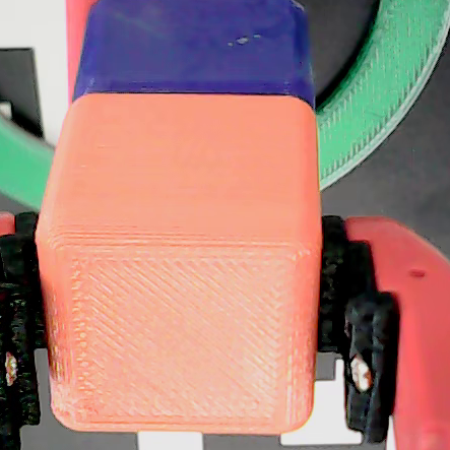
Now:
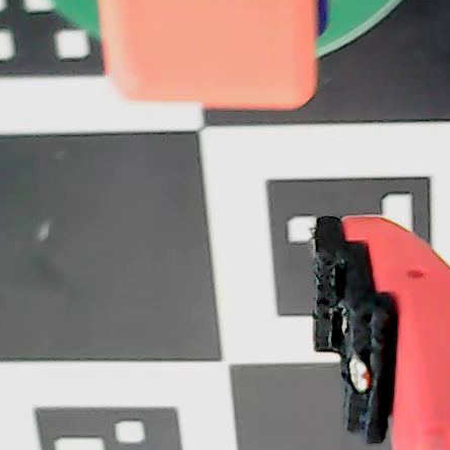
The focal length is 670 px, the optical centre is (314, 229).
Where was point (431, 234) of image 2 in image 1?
hidden
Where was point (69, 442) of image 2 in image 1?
out of view
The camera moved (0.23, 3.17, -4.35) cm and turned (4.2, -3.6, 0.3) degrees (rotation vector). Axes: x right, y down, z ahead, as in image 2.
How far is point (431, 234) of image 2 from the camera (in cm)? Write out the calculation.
Same point in image 1: hidden, so can't triangulate
Depth by eye ~ 16.9 cm
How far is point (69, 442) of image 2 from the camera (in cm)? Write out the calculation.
Same point in image 1: out of view, so can't triangulate
Depth by eye ~ 19.8 cm
